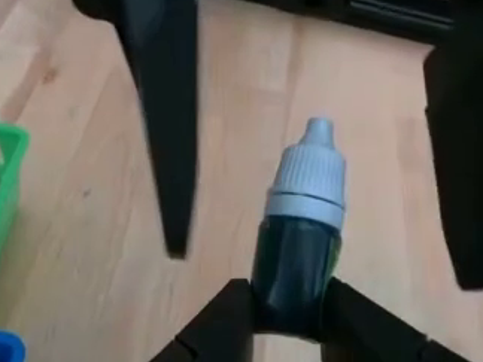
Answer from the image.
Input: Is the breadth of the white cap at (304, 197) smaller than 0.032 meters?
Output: yes
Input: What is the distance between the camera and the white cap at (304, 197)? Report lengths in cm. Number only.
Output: 9.9
